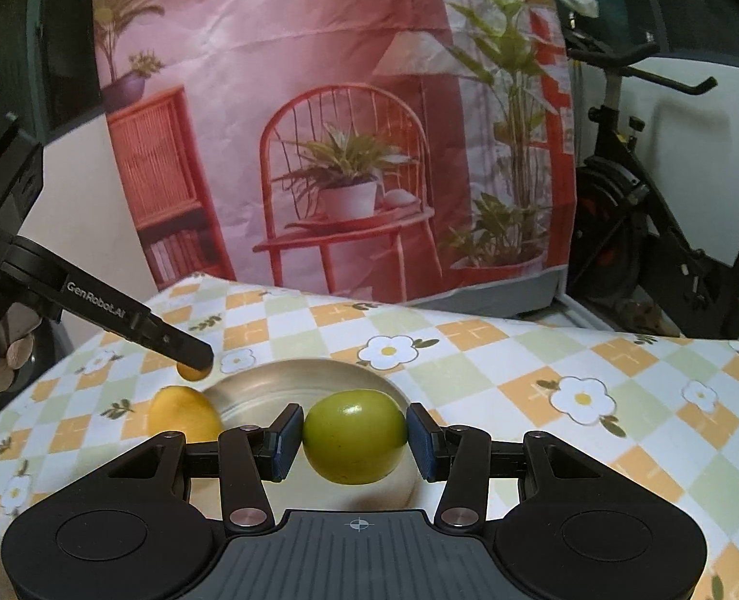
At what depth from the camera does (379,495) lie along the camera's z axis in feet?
0.624

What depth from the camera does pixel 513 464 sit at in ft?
0.267

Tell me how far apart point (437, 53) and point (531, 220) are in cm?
54.7

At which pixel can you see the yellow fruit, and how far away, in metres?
(184, 417), 0.203 metres

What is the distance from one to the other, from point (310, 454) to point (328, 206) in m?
0.768

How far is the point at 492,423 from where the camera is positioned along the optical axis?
23.4 cm

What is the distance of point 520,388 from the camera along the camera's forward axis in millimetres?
260

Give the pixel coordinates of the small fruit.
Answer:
[192, 372]

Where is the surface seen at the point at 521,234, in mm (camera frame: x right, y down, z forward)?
(452, -200, 998)

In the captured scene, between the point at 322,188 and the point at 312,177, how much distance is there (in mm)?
36

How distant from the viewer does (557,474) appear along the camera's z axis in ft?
0.232

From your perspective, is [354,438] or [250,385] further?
[250,385]

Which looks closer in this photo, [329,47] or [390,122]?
[329,47]

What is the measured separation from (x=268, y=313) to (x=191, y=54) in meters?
0.653

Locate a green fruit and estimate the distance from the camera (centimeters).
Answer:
(355, 436), 12.0 centimeters

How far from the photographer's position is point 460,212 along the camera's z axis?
929 mm

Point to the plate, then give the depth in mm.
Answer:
[295,381], 283 mm

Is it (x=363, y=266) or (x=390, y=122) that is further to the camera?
(x=363, y=266)

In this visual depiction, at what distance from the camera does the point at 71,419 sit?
283 mm

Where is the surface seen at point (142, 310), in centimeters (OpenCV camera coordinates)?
(-11.1, 0.3, 15.1)

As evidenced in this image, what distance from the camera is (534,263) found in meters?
1.052
